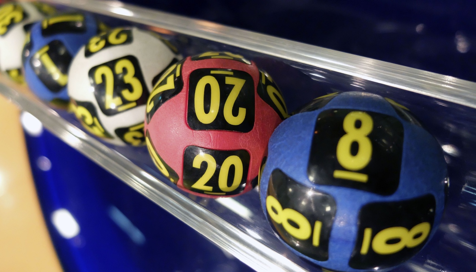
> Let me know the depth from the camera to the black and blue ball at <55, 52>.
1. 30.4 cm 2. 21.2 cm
2.
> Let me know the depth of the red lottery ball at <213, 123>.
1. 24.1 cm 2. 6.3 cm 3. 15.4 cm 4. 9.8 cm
3.
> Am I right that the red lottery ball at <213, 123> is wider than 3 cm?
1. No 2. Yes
2.
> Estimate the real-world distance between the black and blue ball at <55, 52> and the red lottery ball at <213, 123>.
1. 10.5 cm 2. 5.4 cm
1.
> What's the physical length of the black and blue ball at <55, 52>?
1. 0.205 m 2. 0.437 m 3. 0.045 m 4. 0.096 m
3.
